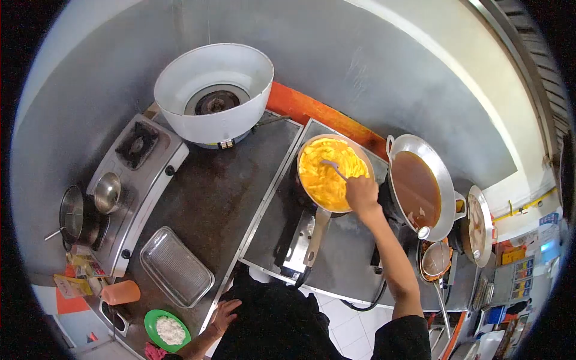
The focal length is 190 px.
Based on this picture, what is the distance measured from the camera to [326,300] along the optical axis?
1.324 metres

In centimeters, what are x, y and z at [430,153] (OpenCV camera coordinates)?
(71.3, -11.8, 75.9)

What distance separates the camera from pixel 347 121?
1.048 metres

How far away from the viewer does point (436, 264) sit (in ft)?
2.008

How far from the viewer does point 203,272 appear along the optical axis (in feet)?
1.855

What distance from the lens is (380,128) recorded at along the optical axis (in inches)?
38.93

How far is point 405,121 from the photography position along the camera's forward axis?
89.7 centimetres

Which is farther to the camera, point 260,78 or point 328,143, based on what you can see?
point 260,78

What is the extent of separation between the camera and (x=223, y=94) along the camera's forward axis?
79.4 cm

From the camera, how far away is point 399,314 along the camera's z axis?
0.266 meters

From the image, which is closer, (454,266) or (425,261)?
(425,261)

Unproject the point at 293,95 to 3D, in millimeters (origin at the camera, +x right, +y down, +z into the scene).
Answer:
(5, -499, 1070)

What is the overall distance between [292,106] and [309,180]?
0.685 metres

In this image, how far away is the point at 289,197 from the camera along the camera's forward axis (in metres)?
0.788

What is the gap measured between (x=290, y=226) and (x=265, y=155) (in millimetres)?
336

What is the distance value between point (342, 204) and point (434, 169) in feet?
1.995

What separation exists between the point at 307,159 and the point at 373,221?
1.143ft

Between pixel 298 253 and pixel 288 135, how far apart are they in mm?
562

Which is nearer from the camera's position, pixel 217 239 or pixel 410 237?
pixel 217 239

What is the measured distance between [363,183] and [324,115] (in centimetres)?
73.6

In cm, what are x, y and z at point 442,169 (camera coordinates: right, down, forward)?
(79.8, -3.8, 74.4)
